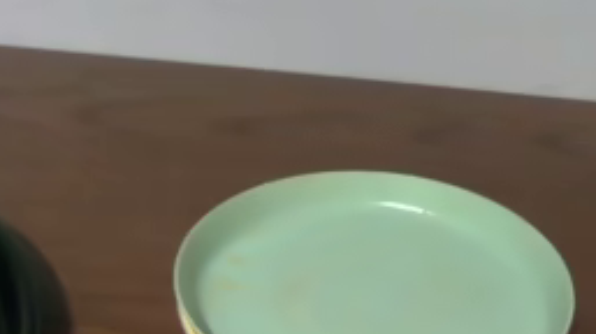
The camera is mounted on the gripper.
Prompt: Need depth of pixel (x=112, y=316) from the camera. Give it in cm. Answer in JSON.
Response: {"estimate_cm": 36.5}

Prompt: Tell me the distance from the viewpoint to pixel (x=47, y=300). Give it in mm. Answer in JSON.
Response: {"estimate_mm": 370}

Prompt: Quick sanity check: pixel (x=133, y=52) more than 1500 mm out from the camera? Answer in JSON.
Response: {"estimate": false}

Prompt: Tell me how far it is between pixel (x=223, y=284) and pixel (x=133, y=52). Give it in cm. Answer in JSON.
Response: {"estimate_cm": 32.7}

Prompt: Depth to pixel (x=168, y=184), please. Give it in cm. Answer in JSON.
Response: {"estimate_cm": 46.8}

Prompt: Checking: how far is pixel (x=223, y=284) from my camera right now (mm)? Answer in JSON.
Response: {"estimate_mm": 367}

